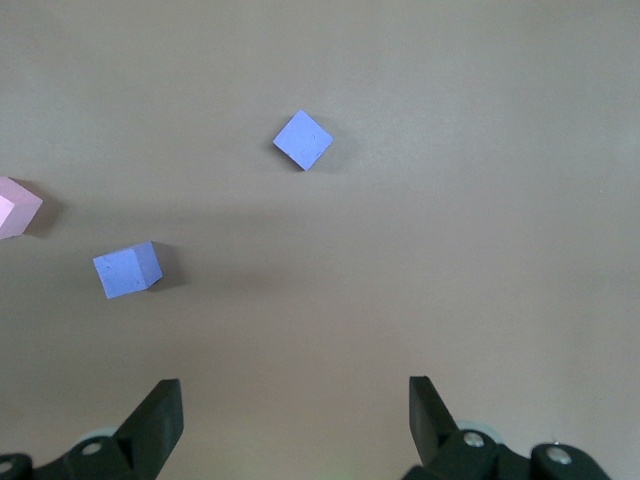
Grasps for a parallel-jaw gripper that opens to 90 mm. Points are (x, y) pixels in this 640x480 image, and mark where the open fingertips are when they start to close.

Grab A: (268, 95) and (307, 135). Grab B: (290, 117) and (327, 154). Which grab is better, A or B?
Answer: B

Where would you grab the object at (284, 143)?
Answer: [[281, 122], [325, 160]]

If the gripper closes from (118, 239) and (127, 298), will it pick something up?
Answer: Yes

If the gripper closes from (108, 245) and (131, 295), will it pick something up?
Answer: Yes

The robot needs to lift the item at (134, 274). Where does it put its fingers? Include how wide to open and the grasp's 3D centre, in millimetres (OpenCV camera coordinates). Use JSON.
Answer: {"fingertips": [[127, 240], [133, 293]], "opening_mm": 80, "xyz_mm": [-283, 39, 567]}

